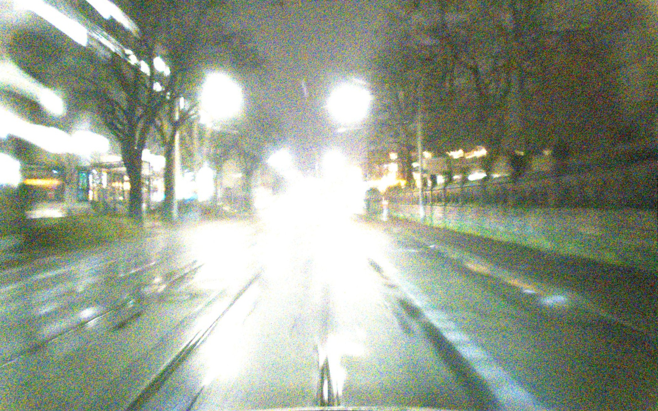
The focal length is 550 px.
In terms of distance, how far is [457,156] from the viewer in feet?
141

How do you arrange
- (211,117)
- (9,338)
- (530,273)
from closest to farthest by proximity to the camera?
(9,338) → (530,273) → (211,117)

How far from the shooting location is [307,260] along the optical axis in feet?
47.1

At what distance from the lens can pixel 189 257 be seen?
595 inches

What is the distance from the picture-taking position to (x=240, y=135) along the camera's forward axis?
51210 mm

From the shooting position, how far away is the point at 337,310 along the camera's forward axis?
762 centimetres

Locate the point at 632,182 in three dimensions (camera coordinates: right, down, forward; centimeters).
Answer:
(638, -40, 1184)

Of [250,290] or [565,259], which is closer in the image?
[250,290]

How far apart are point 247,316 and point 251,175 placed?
208 ft

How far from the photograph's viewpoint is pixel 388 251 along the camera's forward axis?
1605cm

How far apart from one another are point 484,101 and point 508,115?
1.42m

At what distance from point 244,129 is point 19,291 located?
37.9 m

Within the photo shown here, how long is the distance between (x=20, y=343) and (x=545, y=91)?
29.6 meters

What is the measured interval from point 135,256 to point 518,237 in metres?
12.1

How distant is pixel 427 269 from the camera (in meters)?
12.4

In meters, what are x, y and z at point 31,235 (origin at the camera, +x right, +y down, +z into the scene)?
(-9.60, 1.00, 17.56)

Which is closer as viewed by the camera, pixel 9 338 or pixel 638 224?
pixel 9 338

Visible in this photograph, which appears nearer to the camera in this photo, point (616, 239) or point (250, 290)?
point (250, 290)

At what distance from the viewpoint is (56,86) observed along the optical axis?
86.7ft

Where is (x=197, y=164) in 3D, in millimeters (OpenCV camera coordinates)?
(-9851, -2569, 39937)

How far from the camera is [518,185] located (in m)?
18.8

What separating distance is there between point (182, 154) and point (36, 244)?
886 inches

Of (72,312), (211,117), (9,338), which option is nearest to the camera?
(9,338)
